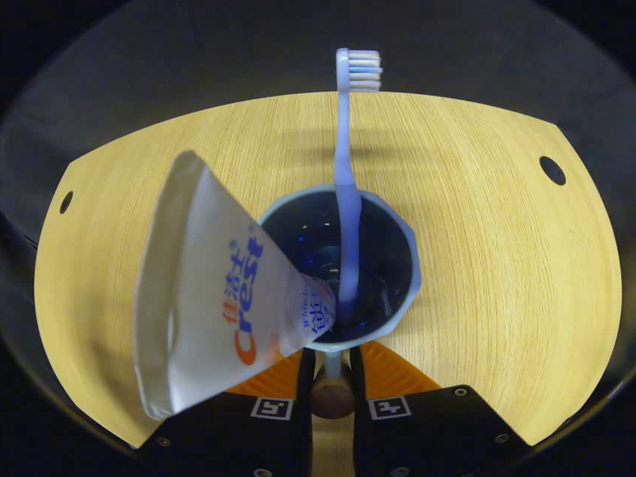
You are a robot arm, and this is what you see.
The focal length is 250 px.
Question: I need to know: is the wooden desktop at 519,257 over 0.13 m from the camera?
A) No B) Yes
Answer: B

Question: I need to know: is pixel 248,164 over 0.1 m from the camera?
A) No B) Yes
Answer: B

Question: I need to know: is pixel 414,303 over 0.3 m from the camera?
A) No B) Yes
Answer: A

